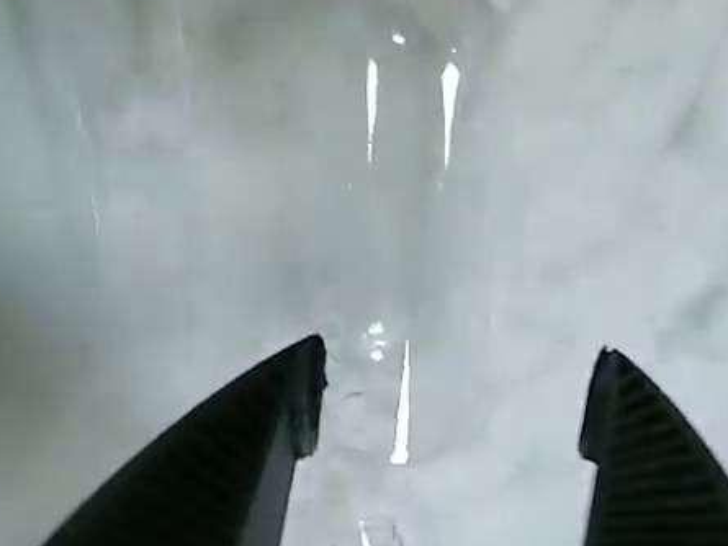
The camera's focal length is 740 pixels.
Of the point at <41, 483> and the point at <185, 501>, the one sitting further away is the point at <41, 483>.
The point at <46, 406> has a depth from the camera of 19 cm.
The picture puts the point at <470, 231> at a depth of 19 cm.
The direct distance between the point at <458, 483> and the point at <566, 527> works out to 4 cm.
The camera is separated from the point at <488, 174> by 18 cm.
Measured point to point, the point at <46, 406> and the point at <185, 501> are 12 cm apart.
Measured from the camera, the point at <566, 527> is 21 cm away.
